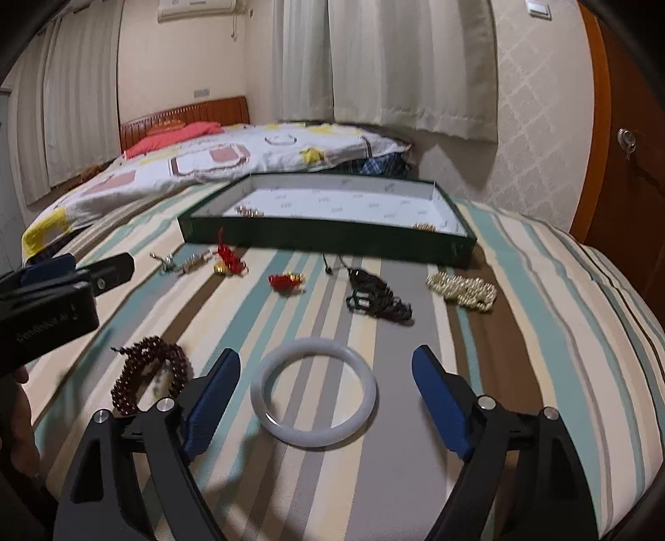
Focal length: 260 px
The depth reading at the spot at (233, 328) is 17.6 cm.
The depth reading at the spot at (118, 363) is 14.1 cm.
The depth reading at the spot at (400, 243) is 23.3 cm.
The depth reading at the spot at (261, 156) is 73.2 cm.
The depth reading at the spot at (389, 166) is 88.9 cm.
